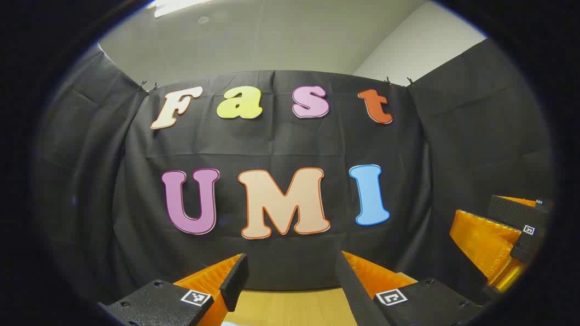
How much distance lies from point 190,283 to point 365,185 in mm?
731

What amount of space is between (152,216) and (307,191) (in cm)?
74.8

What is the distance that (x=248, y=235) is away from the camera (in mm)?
615

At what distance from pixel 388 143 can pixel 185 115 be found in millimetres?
1027

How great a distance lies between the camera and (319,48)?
1703 mm

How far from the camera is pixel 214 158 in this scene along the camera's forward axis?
0.685 metres

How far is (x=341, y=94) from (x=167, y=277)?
1.426 meters

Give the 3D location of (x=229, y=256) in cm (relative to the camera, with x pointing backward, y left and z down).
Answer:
(-59.1, 25.3, 43.0)

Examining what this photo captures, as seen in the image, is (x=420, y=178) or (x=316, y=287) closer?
(x=316, y=287)

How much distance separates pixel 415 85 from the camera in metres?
0.910

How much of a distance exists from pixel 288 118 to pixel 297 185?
1.144ft

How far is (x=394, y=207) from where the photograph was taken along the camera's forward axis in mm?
667

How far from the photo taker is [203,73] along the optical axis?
1996 mm

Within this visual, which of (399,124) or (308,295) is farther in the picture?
(399,124)

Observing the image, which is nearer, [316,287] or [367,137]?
[316,287]

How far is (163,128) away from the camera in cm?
72.5

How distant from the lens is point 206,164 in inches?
26.69

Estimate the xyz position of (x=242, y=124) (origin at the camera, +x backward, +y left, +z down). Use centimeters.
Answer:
(-73.9, 20.8, -19.3)

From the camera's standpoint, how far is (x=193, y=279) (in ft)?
0.261

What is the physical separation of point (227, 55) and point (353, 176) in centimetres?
223.3

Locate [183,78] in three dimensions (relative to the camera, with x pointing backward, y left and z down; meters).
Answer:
(-1.969, 1.586, -1.480)
